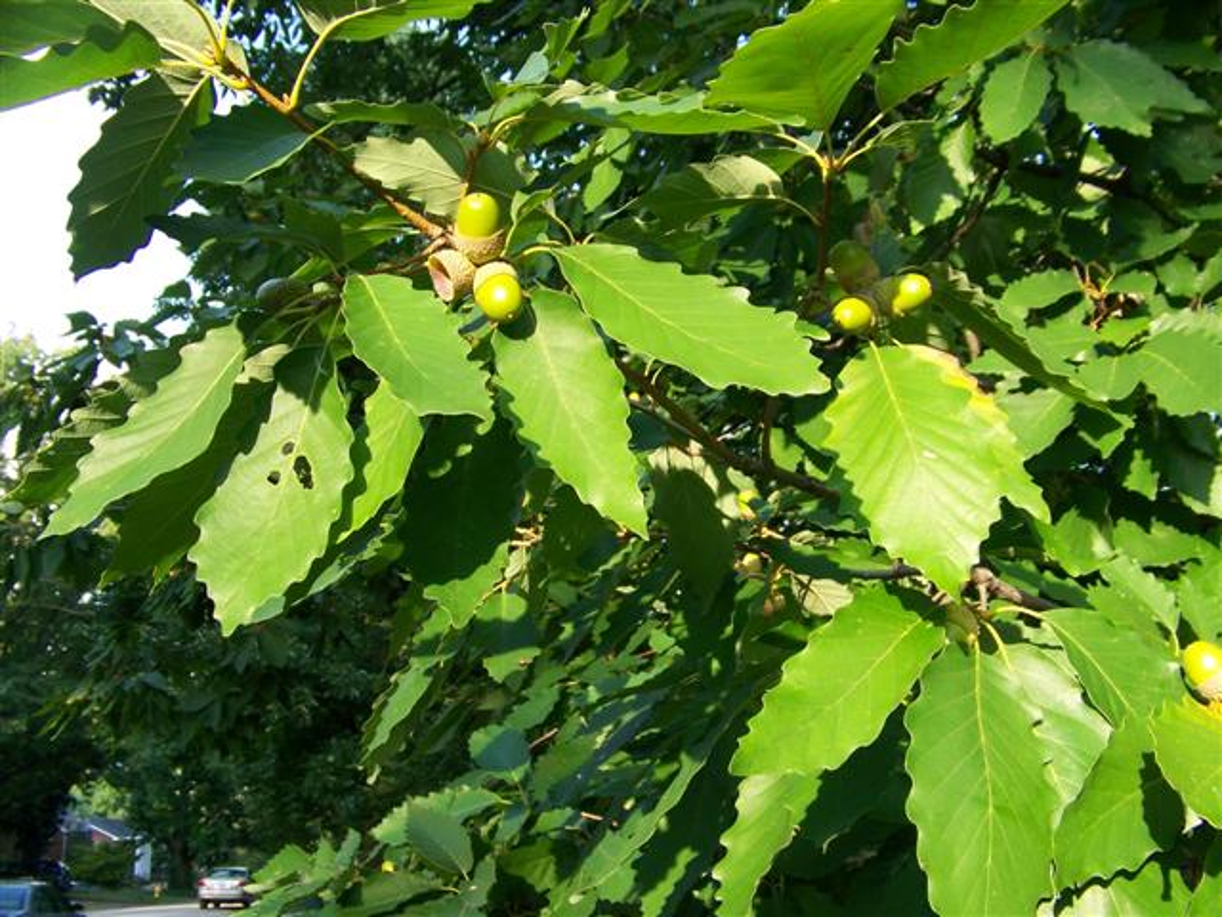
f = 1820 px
(1) From where this photo was taken, how far away is the brown branch seen at [720, 446]? I need it in cm. No need to be exact. Digits only.
Solution: 94
(2) How far does the cluster of acorns seen at [478, 260] lie from the point of view of this shot? I need it in cm. No need to be exact. Digits only.
Solution: 80
(3) What is the direct line distance between the brown branch seen at [720, 446] and the cluster of acorns seen at [478, 260]? I need it in cm. No need to be exact. Digits only.
Solution: 20
(4) Less than 200cm from the camera: is that where the green leaf seen at [277, 493] is?
Solution: yes
(5) So how far away from us is the spot at pixel [396, 360] in this picture? I need it in cm. No need to be exact. Digits only.
Solution: 72
(6) Looking at this photo, would you say the spot at pixel [812, 564] is nearer to the camera than the spot at pixel [157, 453]?
Solution: no
(7) What's the camera's distance to the spot at pixel [428, 545]? I need it in cm. No need to be exact. Digits only.
Solution: 80
